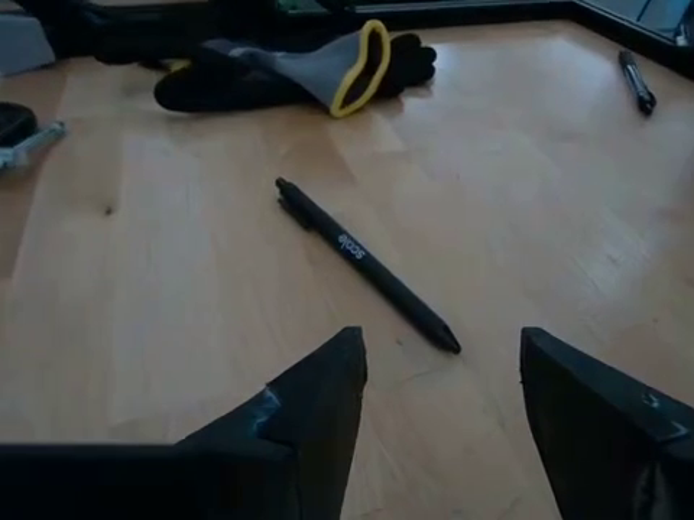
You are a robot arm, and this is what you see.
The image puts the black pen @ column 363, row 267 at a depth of 218 mm.
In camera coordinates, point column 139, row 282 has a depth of 221 mm.
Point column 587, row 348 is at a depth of 185 mm.
